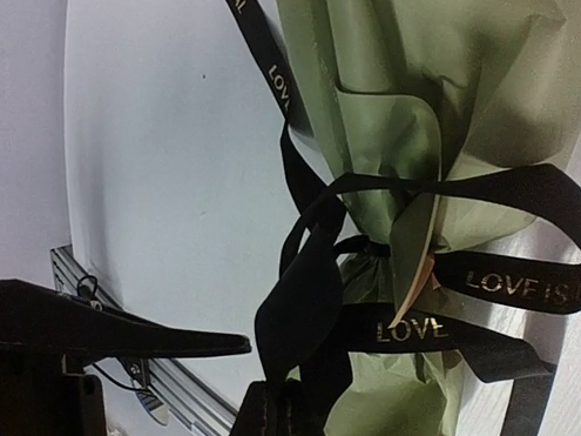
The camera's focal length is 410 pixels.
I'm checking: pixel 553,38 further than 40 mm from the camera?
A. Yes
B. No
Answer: A. Yes
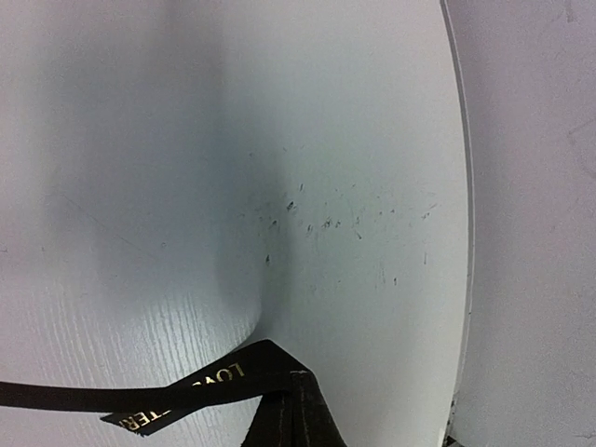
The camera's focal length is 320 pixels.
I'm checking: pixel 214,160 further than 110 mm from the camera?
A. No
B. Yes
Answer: B. Yes
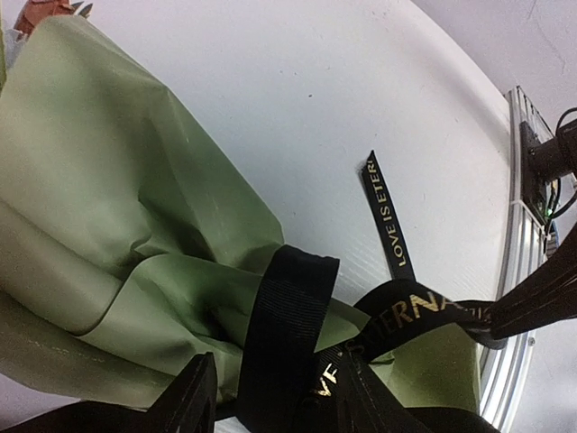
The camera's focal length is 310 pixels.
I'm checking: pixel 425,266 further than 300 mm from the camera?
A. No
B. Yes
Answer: A. No
